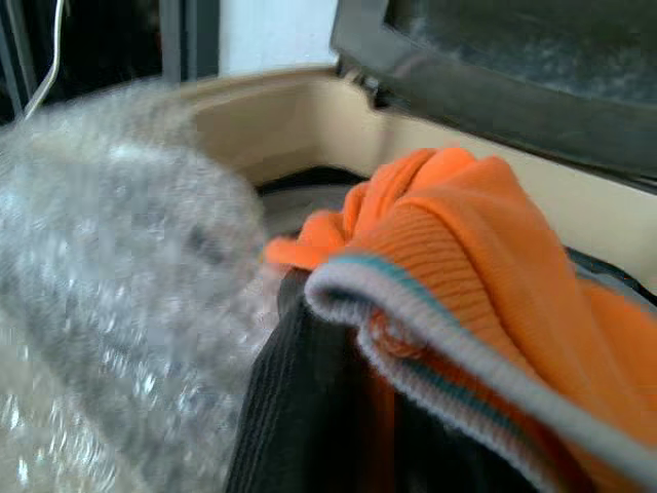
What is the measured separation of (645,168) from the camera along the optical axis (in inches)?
11.96

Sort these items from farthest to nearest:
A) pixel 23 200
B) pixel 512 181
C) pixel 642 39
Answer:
1. pixel 642 39
2. pixel 23 200
3. pixel 512 181

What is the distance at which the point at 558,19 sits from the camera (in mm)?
310

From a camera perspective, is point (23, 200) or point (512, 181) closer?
point (512, 181)

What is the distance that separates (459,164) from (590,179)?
278 millimetres

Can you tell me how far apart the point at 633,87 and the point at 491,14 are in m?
0.120

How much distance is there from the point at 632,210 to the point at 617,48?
11.9 cm

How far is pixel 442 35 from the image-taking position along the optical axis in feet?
1.162

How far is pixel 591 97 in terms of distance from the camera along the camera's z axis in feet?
1.023

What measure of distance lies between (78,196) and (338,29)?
0.339m

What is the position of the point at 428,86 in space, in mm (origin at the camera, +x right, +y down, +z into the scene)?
(93, -139, 371)

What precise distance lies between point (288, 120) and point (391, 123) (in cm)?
9.7

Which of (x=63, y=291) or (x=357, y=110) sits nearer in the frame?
(x=63, y=291)

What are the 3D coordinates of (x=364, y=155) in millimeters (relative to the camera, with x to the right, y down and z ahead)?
(40, -86, 414)

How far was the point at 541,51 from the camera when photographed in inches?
12.64

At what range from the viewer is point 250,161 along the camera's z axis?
359 mm

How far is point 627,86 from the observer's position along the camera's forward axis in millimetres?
299

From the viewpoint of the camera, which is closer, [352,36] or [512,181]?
[512,181]

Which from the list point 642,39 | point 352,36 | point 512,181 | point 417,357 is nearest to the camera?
point 417,357

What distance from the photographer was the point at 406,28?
0.368m

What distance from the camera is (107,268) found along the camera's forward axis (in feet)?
0.393

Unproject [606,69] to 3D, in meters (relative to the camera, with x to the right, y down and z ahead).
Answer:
(0.207, -0.127, 0.303)
